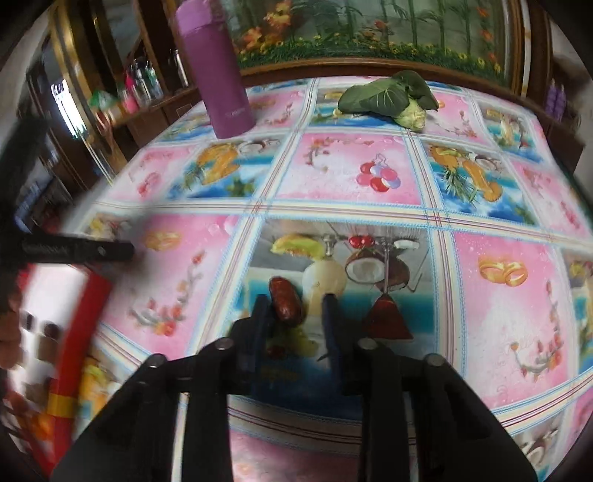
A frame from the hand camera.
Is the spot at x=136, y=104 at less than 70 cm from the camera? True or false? false
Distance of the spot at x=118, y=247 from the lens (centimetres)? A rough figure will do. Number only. 15
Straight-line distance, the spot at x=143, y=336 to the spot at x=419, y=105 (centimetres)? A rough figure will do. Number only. 38
